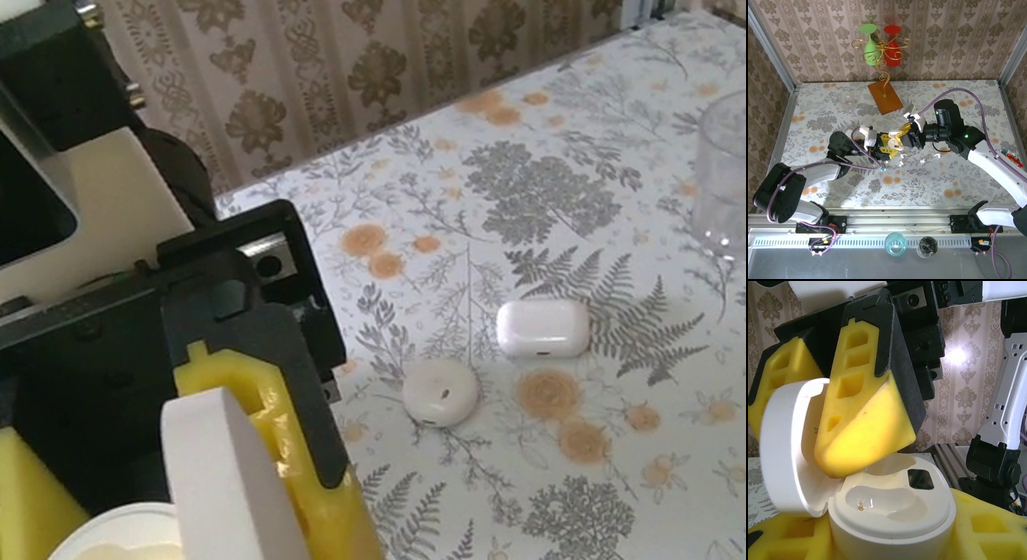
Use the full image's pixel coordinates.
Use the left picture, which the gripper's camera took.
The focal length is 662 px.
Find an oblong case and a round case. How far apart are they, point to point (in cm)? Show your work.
Oblong case: at (544, 326), depth ≈ 43.7 cm
Round case: at (442, 389), depth ≈ 42.5 cm
Offset across the image ≈ 8.1 cm
Depth offset = 43.7 - 42.5 = 1.2 cm
Straight-line distance = sqrt(offset across the image^2 + depth offset^2) = sqrt(8.1^2 + 1.2^2) = 8.2 cm
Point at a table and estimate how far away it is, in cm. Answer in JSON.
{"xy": [645, 500], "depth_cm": 36.8}
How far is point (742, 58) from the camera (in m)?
0.605
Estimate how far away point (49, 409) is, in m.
0.147
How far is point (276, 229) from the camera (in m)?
0.151
